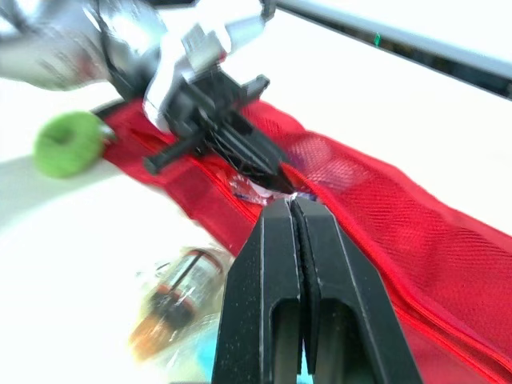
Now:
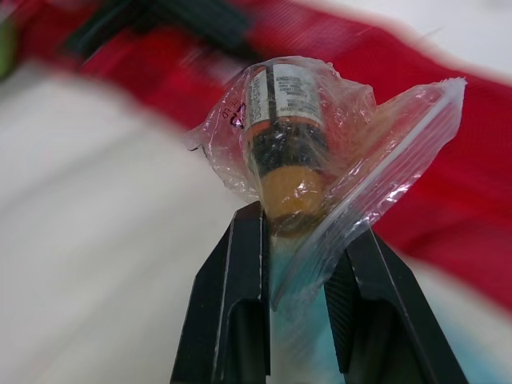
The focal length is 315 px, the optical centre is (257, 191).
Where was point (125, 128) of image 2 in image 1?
[181, 213]
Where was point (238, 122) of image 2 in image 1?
hidden
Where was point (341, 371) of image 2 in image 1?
on the gripper
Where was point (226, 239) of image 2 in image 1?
on the gripper
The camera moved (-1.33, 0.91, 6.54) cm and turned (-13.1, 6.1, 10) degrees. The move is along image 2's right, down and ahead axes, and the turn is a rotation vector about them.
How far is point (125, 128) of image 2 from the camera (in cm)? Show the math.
Same point in image 1: (181, 213)
Lens distortion: small
Corrected for the turn = (181, 213) rotated by (13.1, -6.1, -10) degrees = (143, 157)
Parallax in y = 157 - 128 = 29 px
Pixels from centre = 157 - 191 = -34 px
Depth = (focal length * move down - pixels from centre * move ahead) / parallax = (315 * 0.91 - (-34) * 6.54) / 29 = (286.65 - (-222.36)) / 29 = 509.01 / 29 = 17.6 cm
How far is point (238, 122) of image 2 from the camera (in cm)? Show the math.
Same point in image 1: hidden, so can't triangulate
Depth by eye: about 10.9 cm
